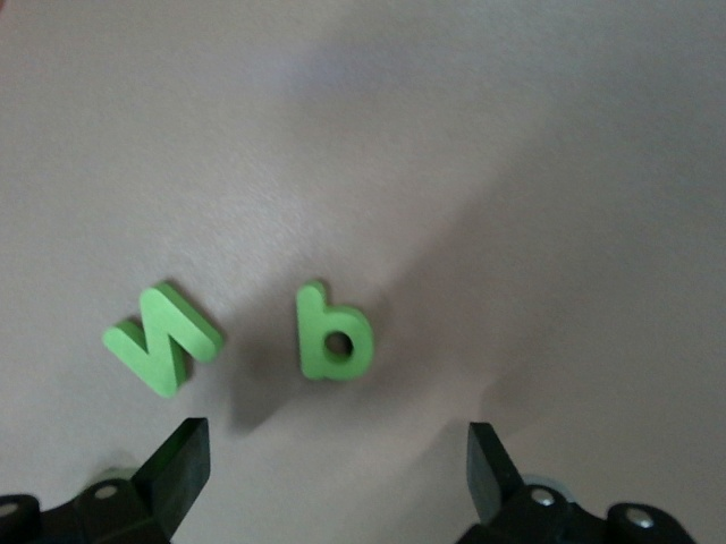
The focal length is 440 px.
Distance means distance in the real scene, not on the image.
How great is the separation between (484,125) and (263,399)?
0.396 feet

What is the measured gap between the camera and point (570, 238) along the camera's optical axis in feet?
0.466

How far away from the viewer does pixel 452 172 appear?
13.9cm

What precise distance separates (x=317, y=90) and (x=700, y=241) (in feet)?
0.431

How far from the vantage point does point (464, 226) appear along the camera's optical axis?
0.143m

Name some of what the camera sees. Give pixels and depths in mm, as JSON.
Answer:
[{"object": "flat green letters", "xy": [332, 332], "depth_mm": 153}]

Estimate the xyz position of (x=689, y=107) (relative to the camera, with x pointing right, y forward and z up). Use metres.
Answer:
(0.097, 0.131, 0.051)

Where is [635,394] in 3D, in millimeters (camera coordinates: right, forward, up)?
(94, 153, -42)

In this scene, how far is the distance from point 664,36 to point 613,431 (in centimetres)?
12.9

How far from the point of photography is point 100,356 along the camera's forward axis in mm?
160

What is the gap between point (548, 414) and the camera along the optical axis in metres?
0.156

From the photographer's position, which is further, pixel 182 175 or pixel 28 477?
pixel 28 477

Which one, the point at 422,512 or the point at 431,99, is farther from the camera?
the point at 422,512

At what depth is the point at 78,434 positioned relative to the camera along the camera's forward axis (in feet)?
0.551

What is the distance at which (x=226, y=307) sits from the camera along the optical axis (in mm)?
153

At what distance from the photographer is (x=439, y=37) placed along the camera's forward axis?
0.131m

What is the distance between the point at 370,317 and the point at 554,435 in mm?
80
